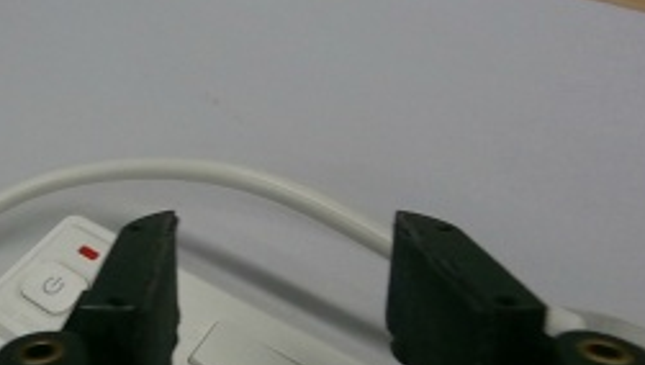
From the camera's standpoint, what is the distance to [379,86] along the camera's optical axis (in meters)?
0.26

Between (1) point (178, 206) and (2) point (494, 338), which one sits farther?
(1) point (178, 206)

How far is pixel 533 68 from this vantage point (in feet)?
0.89

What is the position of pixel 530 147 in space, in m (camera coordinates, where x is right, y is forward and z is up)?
(0.079, 0.231, 0.013)

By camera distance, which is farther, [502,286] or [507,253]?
[507,253]

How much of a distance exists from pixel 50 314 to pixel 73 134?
11.1cm

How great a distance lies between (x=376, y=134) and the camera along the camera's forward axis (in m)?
0.23

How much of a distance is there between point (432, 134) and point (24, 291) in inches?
6.39

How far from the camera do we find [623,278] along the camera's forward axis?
18.7 cm

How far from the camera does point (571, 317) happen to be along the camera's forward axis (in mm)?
124

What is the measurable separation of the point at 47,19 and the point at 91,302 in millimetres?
275

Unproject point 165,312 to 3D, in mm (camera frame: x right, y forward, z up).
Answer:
(-24, 82, -20)

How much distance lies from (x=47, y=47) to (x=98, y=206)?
12.4 centimetres

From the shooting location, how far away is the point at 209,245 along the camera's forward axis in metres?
0.19

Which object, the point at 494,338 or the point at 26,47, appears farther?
the point at 26,47

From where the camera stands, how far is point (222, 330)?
0.14m

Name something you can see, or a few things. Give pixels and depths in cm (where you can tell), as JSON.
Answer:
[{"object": "power button", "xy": [52, 286], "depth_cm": 14.0}, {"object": "small red light", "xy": [88, 253], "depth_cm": 14.8}, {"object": "cord", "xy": [78, 178]}]

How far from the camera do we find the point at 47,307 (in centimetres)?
13.5
